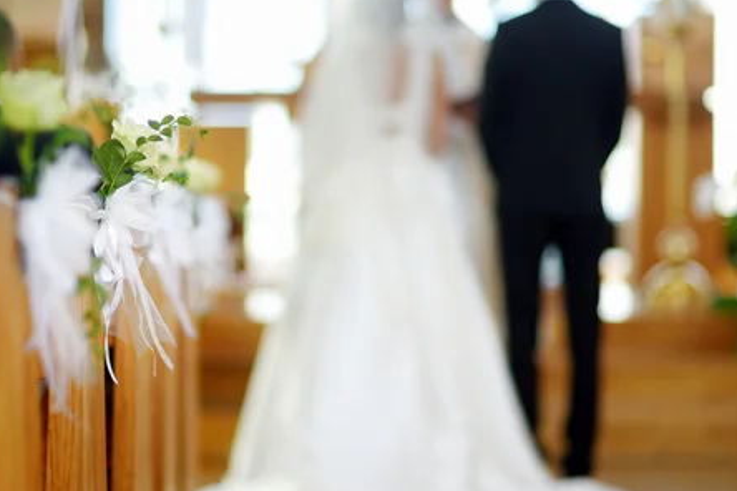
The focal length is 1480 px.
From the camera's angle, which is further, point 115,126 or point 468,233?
point 468,233

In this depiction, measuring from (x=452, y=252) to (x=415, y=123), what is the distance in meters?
0.41

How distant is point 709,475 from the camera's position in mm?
5049

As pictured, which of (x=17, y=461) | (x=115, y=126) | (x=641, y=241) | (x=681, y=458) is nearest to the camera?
(x=17, y=461)

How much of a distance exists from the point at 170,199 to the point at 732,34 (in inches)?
312

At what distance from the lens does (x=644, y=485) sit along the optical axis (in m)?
4.88

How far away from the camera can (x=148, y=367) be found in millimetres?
2691

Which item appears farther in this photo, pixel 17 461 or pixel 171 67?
pixel 171 67

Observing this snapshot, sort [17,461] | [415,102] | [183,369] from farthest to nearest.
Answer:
[415,102] > [183,369] > [17,461]

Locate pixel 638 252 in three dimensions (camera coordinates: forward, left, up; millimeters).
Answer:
(8315, -1506, -42)

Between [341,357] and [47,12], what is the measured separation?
1.25 metres

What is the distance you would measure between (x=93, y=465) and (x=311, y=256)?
2341 millimetres

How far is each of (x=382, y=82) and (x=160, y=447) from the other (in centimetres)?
172

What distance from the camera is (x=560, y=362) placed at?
5599mm

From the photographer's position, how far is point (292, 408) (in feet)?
14.1

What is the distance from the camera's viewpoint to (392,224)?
4.40 metres

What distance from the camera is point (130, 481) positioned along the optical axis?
8.29 feet

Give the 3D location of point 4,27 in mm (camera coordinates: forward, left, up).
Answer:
(2499, 615, 369)

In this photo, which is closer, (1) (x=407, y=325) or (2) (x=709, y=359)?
(1) (x=407, y=325)

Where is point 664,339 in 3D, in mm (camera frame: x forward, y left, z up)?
(6230, -1240, -393)

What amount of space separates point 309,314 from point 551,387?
1452 millimetres

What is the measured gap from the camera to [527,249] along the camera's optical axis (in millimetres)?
4599

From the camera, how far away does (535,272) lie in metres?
4.59
